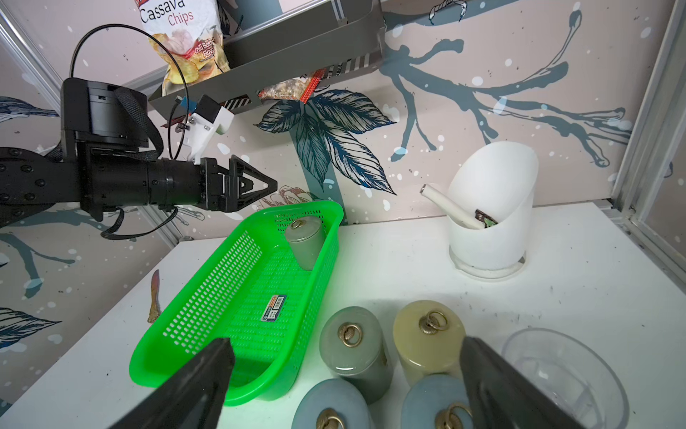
1. To line the tool tip up with the grey-green canister at (353, 350), do you move up or down in the image?
Down
2. Determine whether the small sticker at (270, 315) is within 90 cm of the end-effector fingertips. Write 1 for yes and 0 for no.
1
3. What is the remaining forward travel for the fingers to reach the grey-green canister at (353, 350) (cm)?
Approximately 11.6 cm
